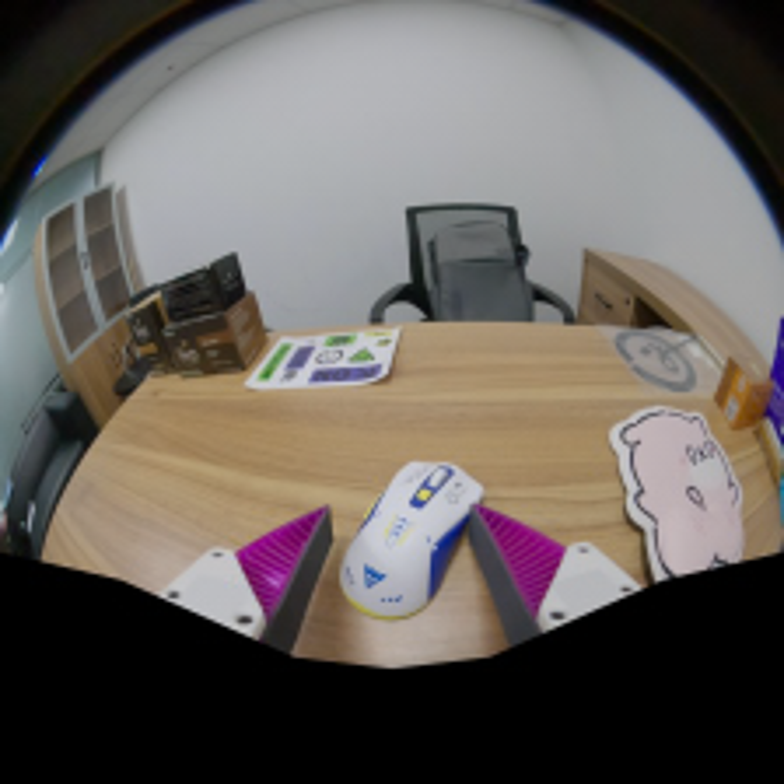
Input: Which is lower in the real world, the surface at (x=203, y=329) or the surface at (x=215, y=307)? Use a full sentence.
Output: The one that's lower is the surface at (x=203, y=329).
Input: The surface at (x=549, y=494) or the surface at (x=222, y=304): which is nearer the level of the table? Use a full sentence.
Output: Of the surface at (x=549, y=494) and the surface at (x=222, y=304), the surface at (x=549, y=494) is lower.
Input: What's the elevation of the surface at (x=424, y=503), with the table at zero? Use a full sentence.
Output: The surface at (x=424, y=503) is 4.6 cm above the table.
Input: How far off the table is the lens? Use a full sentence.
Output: The camera is 20.1 cm above the table.
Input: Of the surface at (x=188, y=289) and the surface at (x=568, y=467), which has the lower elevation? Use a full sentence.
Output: The one that's lower is the surface at (x=568, y=467).
